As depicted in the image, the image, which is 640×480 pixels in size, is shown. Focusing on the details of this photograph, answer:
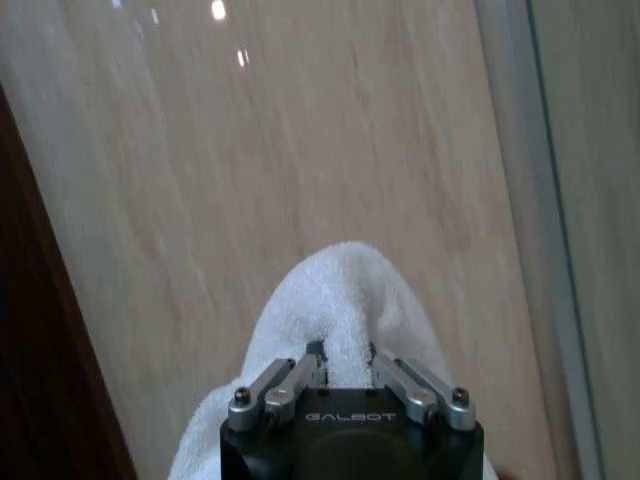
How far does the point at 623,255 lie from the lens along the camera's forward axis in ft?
1.32

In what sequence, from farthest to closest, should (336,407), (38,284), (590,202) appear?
(590,202)
(38,284)
(336,407)

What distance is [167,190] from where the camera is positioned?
14.15 inches

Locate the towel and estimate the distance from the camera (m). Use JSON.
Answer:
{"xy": [340, 311], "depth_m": 0.205}

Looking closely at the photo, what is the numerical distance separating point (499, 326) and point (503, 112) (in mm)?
187

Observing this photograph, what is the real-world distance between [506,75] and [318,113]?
0.658ft

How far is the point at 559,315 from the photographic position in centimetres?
35.2

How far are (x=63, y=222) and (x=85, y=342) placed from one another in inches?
4.00

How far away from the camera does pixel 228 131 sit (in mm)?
359

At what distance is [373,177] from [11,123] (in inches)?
15.05

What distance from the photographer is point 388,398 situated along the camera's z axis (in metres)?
0.14

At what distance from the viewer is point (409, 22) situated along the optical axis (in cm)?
36.2

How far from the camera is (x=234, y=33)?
35.0 centimetres

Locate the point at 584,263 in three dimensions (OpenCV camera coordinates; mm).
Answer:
(311, 16, 394)

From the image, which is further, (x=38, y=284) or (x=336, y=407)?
(x=38, y=284)

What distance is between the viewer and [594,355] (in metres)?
0.41

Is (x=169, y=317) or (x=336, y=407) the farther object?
(x=169, y=317)

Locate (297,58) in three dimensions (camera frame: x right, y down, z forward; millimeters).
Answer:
(-31, -154, 357)
